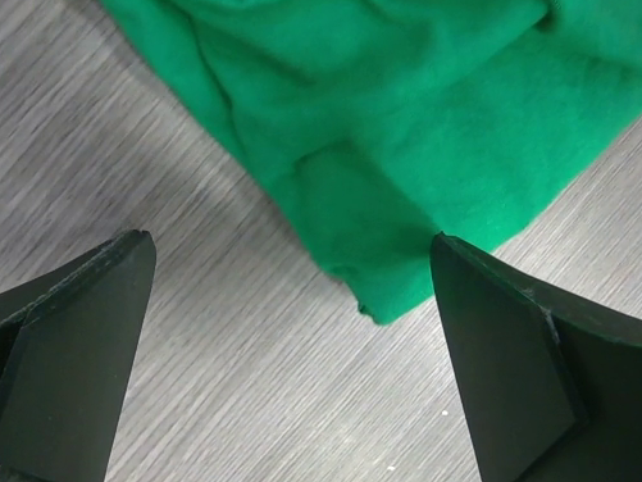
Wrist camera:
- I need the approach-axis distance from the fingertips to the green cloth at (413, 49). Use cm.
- Estimated 2.0 cm.
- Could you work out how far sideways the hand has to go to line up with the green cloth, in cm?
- Something like 3.0 cm to the right.
